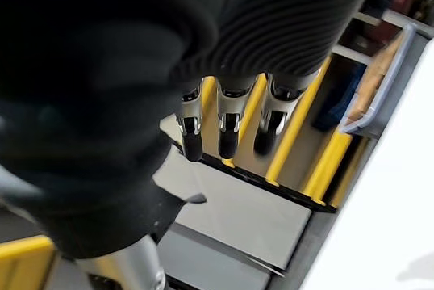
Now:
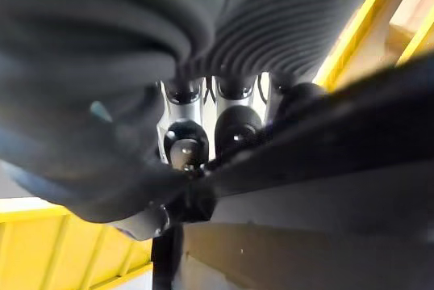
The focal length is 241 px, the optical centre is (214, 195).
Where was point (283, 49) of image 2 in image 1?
on the gripper
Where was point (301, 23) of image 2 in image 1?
on the gripper
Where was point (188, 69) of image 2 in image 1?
on the gripper
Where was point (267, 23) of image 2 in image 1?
on the gripper
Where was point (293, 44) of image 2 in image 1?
on the gripper
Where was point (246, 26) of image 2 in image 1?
on the gripper
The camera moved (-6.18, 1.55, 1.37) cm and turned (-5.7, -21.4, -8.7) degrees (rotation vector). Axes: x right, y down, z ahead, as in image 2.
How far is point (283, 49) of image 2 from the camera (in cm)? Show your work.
In image 1: it moves with the camera, so can't triangulate
Estimated depth ≈ 6.8 cm
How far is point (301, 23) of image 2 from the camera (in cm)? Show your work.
In image 1: it moves with the camera, so can't triangulate
Estimated depth ≈ 5.9 cm
